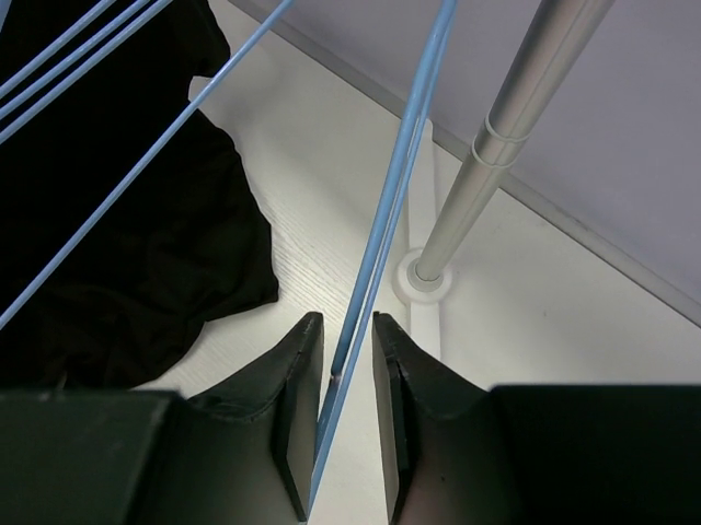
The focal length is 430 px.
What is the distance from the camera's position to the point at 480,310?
0.450 meters

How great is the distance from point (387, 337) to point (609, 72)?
0.347 meters

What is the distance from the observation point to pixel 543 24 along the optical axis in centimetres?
13.8

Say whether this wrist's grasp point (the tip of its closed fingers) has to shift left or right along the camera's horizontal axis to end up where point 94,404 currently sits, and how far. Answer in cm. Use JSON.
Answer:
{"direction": "left", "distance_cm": 2.0}

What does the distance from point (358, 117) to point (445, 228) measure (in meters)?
0.266

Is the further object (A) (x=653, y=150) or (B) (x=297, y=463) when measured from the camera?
(A) (x=653, y=150)

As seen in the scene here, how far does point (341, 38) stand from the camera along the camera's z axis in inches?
20.44

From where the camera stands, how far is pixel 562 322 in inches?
17.70

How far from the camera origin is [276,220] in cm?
47.0

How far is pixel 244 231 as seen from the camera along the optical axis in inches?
17.39

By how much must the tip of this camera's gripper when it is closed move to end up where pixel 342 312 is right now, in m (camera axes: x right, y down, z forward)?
(-0.005, 0.032, 0.295)

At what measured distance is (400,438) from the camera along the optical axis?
7.5cm

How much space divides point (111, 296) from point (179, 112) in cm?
19.0

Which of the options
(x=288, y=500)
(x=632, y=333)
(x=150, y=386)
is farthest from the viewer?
(x=632, y=333)

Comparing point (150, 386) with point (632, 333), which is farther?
point (632, 333)

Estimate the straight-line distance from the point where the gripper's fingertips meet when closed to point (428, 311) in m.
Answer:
0.291

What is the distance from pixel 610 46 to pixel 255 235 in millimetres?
344

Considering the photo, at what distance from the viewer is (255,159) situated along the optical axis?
49.1cm

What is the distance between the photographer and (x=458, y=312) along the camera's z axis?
0.448 metres

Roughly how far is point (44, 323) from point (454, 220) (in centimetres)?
36.5

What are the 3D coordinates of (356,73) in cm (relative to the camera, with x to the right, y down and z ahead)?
(1.2, -23.1, 53.2)

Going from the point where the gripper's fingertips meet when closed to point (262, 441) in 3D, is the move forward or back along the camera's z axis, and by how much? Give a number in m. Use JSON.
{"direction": "back", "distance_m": 0.090}

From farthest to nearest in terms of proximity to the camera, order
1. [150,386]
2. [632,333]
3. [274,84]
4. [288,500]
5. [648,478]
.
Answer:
[274,84]
[632,333]
[150,386]
[288,500]
[648,478]

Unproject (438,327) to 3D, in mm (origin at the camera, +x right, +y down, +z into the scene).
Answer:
(90, 66, 424)

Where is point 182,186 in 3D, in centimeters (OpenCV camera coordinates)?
(-17.9, -8.1, 46.8)

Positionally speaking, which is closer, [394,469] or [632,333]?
[394,469]

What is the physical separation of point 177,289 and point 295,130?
223 mm
